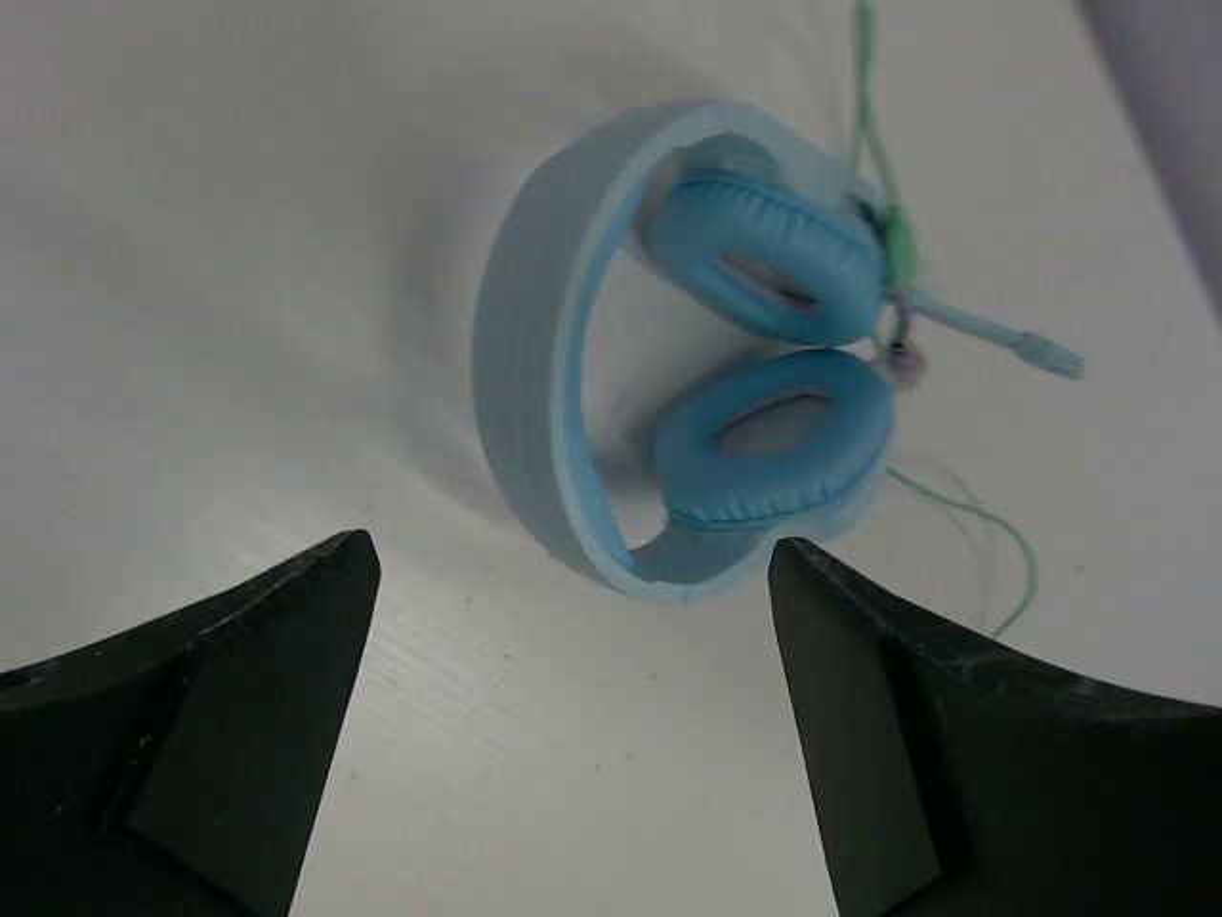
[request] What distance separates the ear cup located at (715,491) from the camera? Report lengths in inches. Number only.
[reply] 10.7
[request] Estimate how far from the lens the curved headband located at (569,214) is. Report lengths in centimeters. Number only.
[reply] 21.6
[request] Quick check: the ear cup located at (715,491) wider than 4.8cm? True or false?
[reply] true
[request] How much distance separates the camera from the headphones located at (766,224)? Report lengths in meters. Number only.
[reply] 0.270
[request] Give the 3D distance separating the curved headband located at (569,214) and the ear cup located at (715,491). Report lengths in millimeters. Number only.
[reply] 111
